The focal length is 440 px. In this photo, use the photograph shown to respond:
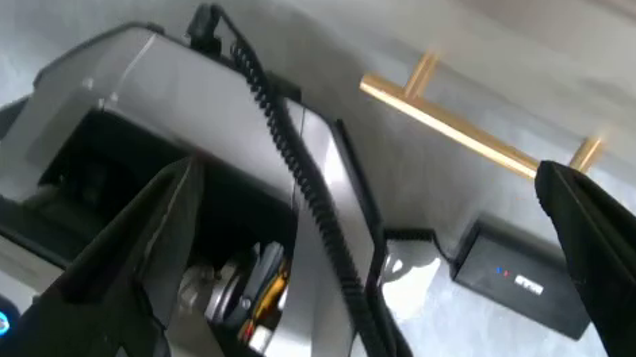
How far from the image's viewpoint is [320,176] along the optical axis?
45.5 centimetres

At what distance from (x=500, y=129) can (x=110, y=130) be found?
53.0 centimetres

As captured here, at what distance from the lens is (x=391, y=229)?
0.710 meters

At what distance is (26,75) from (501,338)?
3.159 ft

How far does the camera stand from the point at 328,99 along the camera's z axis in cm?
71.2

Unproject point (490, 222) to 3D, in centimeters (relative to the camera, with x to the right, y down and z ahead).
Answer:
(26.8, 6.9, 67.0)

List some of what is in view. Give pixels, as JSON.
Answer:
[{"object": "gold handle", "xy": [478, 137]}]

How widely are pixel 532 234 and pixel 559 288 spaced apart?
8.6 cm

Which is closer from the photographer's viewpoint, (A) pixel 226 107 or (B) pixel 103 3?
(A) pixel 226 107

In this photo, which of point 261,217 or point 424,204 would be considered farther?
point 424,204

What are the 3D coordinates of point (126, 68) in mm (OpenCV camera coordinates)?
(-207, -119, 488)

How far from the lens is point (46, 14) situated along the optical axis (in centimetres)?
81.7

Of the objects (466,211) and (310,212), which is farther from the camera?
(466,211)

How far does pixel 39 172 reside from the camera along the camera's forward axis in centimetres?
53.9

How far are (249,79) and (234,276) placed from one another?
265 millimetres

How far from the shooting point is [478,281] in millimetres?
658

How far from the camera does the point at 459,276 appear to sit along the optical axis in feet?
2.182

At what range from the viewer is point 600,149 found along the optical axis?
620mm
